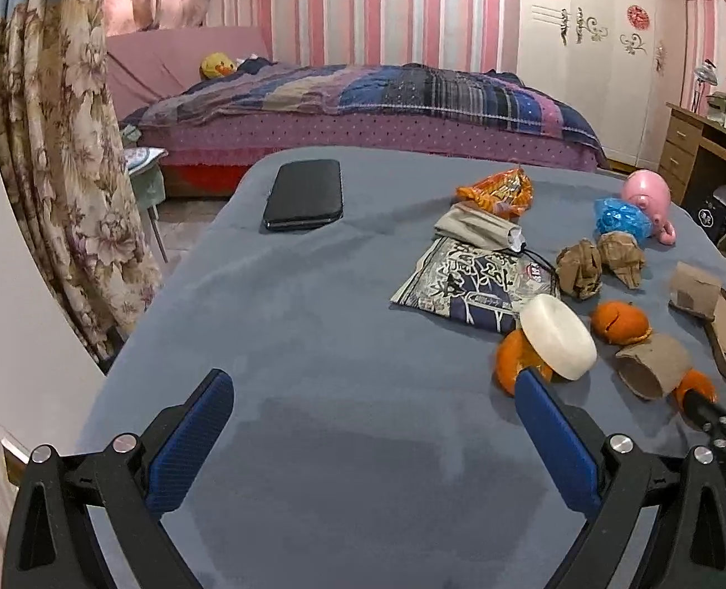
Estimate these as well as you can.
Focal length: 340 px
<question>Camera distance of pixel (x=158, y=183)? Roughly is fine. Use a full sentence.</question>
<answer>Pixel (x=158, y=183) is at a depth of 86 centimeters.</answer>
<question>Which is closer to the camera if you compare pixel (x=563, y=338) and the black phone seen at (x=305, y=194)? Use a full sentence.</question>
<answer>Between pixel (x=563, y=338) and the black phone seen at (x=305, y=194), the one that comes first in depth is pixel (x=563, y=338).</answer>
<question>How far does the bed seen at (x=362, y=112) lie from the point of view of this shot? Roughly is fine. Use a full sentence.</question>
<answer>From the lens, the bed seen at (x=362, y=112) is about 112 centimeters away.</answer>
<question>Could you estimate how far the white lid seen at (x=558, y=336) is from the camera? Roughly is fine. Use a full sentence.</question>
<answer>In this image, the depth of the white lid seen at (x=558, y=336) is roughly 18 centimeters.</answer>
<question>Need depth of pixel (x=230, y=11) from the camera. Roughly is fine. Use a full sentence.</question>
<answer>The distance from the camera to pixel (x=230, y=11) is 203 centimeters.</answer>
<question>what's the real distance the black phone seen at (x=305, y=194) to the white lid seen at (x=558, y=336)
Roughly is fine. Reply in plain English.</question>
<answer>Straight-line distance, the black phone seen at (x=305, y=194) to the white lid seen at (x=558, y=336): 29 centimeters.</answer>
